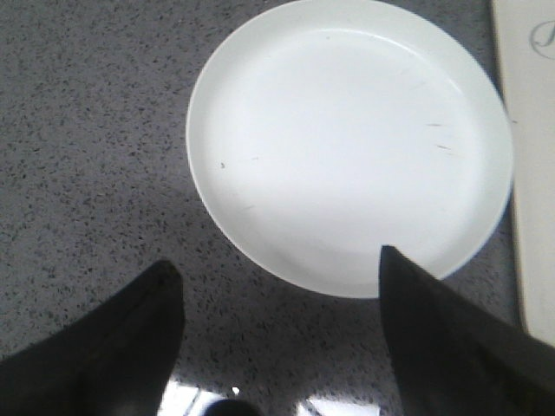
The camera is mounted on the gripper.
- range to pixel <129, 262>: 0.24 metres
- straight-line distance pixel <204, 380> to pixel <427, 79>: 0.22 metres
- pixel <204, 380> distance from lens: 0.22 metres
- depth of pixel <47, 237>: 0.24 metres
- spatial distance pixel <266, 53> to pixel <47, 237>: 0.17 metres
